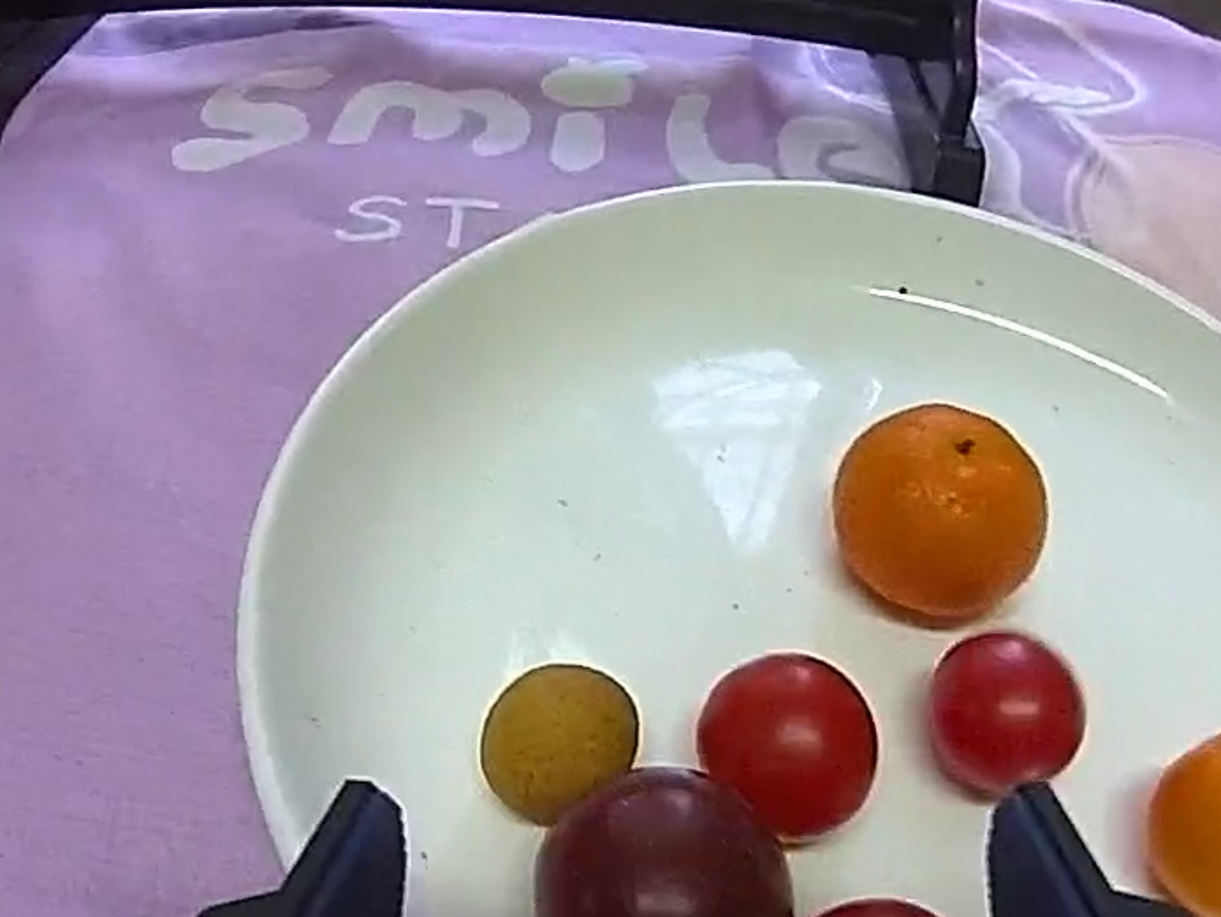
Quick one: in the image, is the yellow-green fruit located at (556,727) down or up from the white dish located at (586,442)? Down
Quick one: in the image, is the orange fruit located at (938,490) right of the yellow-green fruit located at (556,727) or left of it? Right
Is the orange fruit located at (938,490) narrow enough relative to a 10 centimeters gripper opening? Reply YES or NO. YES
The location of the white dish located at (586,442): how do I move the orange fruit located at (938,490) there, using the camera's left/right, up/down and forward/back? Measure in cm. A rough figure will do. Left: 7 centimeters; up: 1 centimeter; forward: 4 centimeters
